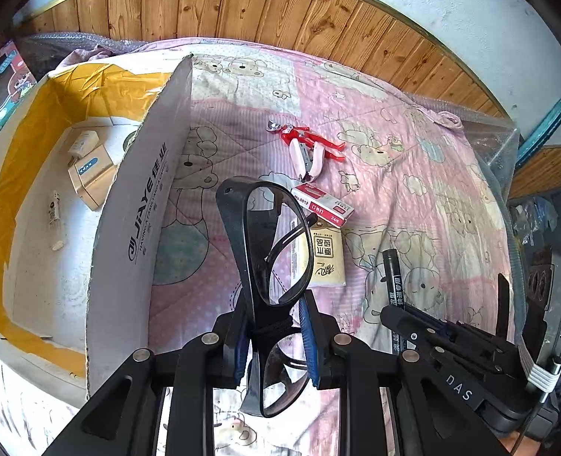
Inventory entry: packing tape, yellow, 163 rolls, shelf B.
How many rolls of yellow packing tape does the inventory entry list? The entry lists 163 rolls of yellow packing tape.
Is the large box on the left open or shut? The large box on the left is open.
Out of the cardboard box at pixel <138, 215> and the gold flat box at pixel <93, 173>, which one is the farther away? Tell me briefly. the gold flat box
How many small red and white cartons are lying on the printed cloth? There is one small red and white carton on the cloth.
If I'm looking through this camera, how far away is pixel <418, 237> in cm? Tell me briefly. Approximately 32.5 cm.
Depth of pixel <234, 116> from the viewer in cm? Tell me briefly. The camera is 31.4 cm from pixel <234, 116>.
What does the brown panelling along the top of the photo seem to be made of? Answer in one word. Wood
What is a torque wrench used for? A torque wrench is used to tighten a nut or bolt to a set amount of turning force.
